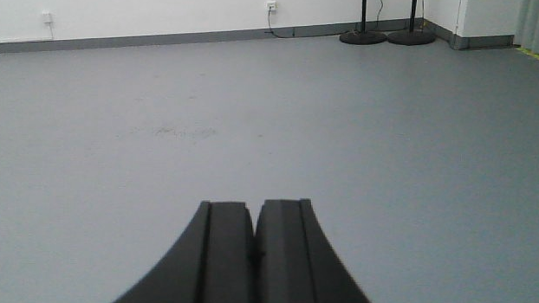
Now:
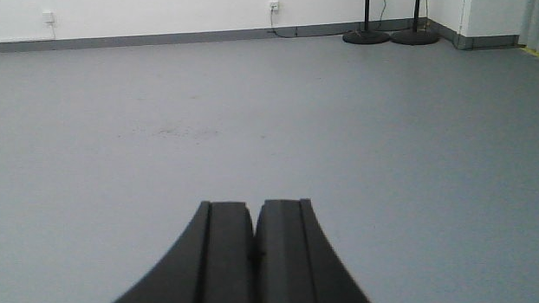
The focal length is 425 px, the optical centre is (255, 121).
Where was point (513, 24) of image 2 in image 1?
[508, 24]
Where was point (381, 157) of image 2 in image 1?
[378, 156]
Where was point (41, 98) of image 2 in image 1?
[39, 98]
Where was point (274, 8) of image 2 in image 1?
[271, 8]
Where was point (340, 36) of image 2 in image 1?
[337, 37]
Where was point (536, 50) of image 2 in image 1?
[531, 50]
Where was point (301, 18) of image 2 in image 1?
[299, 18]
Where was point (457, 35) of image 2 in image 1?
[453, 36]
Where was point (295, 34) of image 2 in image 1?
[293, 34]
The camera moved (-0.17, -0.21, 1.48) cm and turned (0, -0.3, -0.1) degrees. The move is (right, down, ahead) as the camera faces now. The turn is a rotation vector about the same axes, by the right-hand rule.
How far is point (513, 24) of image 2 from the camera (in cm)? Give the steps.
Match in image 1: (508, 24)
Lens distortion: small
With the camera's turn undone = (508, 24) rotated by (0, 0.3, 0.1) degrees = (511, 24)
Parallax in x = 511 - 513 = -2 px, too small to triangulate
Depth by eye ≈ 318.1 cm
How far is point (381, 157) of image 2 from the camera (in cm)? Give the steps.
Match in image 1: (378, 156)
Lens distortion: small
With the camera's turn undone = (378, 156) rotated by (0, 0.3, 0.1) degrees = (380, 156)
Parallax in x = 380 - 381 = -1 px, too small to triangulate
Depth by eye ≈ 189.7 cm
